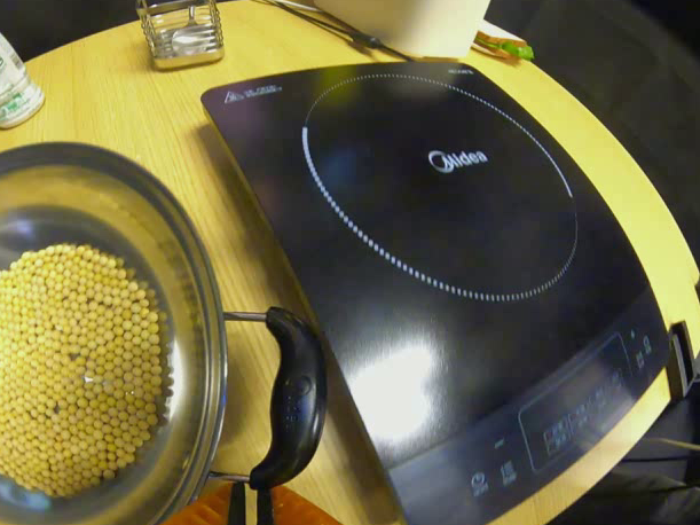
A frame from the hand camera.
Taking 16 cm as the threshold, is the spot at pixel (80,109) beyond it from the camera? Answer yes or no. Yes.
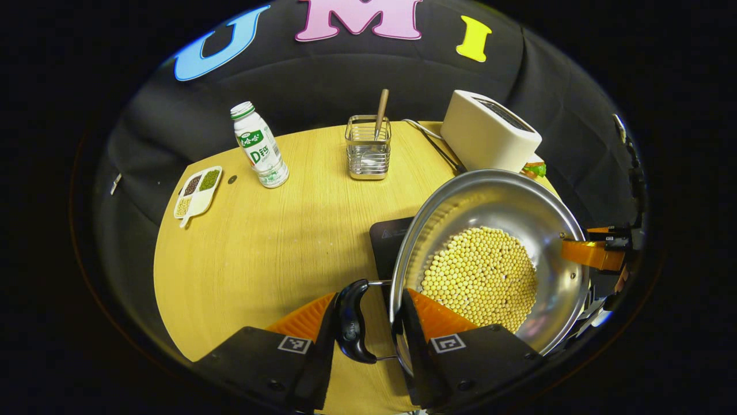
Taking 30 cm as the threshold, is the spot at pixel (474,319) beyond it from the camera? Answer yes or no. No.
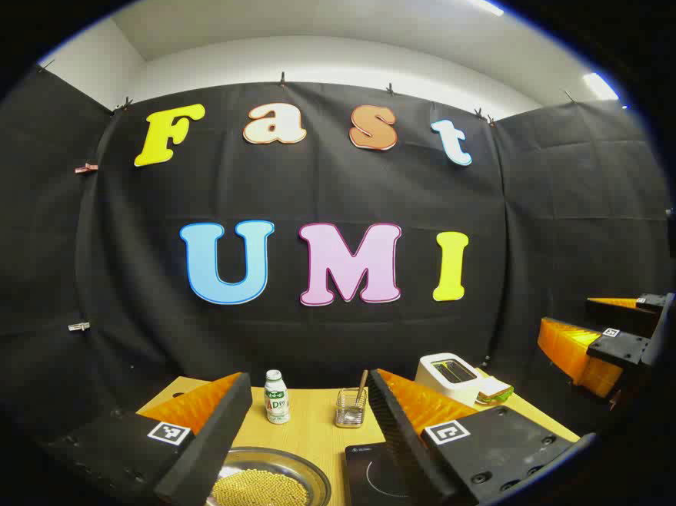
Taking 140 cm as the threshold, is the spot at pixel (109,348) beyond it from the camera? Answer yes or no. No.
